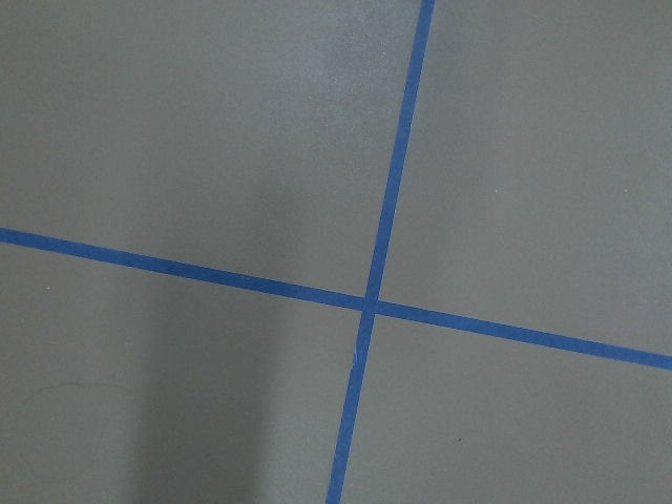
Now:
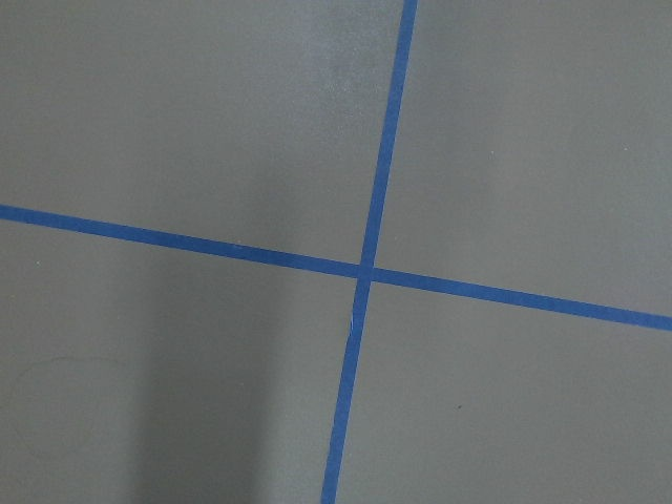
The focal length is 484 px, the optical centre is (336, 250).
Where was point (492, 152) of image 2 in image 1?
[497, 190]
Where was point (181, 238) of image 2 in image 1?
[189, 267]
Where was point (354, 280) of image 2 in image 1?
[359, 313]
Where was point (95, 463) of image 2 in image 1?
[97, 489]
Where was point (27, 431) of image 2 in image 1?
[31, 455]
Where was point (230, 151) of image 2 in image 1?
[240, 183]
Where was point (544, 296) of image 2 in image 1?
[544, 332]
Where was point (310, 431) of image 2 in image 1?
[311, 461]
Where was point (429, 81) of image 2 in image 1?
[437, 119]
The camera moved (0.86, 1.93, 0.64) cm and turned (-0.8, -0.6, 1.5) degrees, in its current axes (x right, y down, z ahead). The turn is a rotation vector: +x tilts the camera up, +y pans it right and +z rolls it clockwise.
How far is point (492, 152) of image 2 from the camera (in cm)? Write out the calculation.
Same point in image 1: (497, 190)
Lens distortion: small
With the camera's turn undone = (497, 190) rotated by (0.8, 0.6, -1.5) degrees = (501, 179)
Shift in y = 179 - 152 = 27 px
Pixels from centre = 179 - 250 = -71 px
Depth = (focal length * move down - pixels from centre * move ahead) / shift = (484 * 1.93 - (-71) * 0.64) / 27 = (934.12 - (-45.44)) / 27 = 979.56 / 27 = 36.3 cm
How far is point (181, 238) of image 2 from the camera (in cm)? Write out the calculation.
Same point in image 1: (189, 267)
Lens distortion: small
With the camera's turn undone = (189, 267) rotated by (0.8, 0.6, -1.5) degrees = (195, 264)
Shift in y = 264 - 238 = 26 px
Pixels from centre = 264 - 250 = 14 px
Depth = (focal length * move down - pixels from centre * move ahead) / shift = (484 * 1.93 - 14 * 0.64) / 26 = (934.12 - 8.96) / 26 = 925.16 / 26 = 35.6 cm
